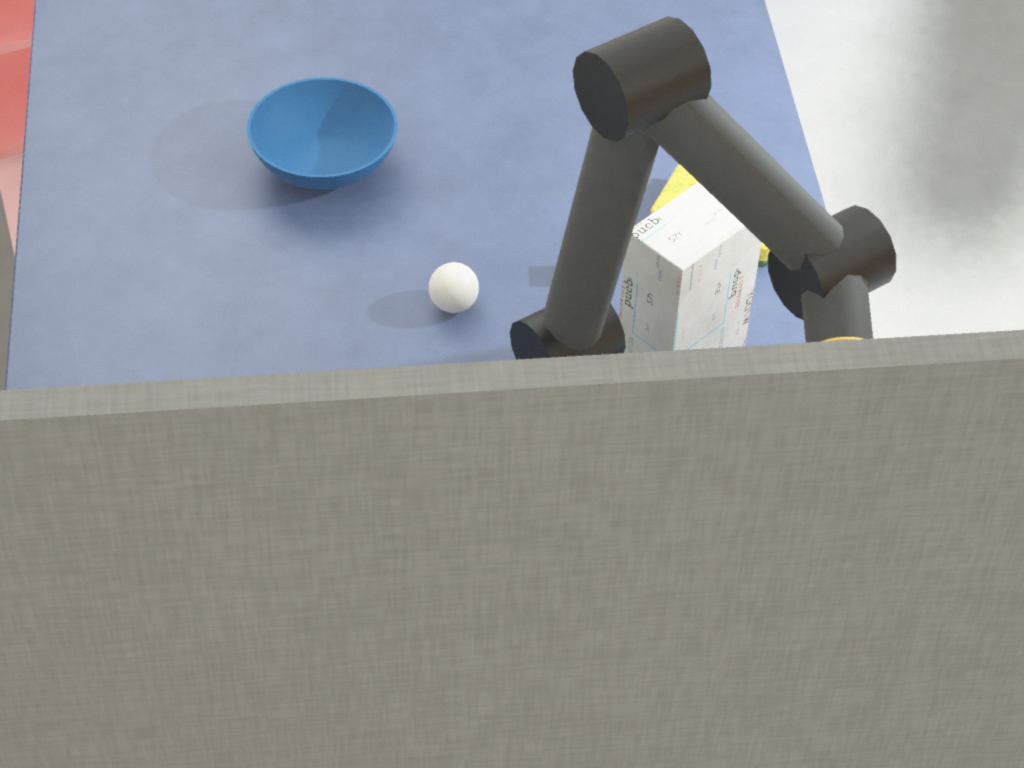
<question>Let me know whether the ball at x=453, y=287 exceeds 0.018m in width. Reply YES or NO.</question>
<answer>YES</answer>
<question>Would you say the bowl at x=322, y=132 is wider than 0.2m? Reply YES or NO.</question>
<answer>NO</answer>
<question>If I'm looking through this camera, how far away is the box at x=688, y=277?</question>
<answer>1.61m</answer>
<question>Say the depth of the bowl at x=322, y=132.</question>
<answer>1.93m</answer>
